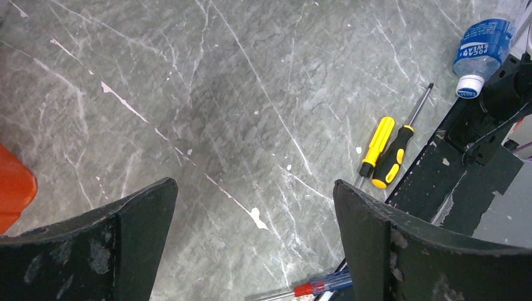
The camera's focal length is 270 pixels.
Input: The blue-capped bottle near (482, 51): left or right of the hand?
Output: right
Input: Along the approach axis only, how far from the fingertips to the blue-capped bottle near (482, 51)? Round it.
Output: roughly 28 cm
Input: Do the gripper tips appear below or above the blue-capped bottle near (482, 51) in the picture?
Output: below
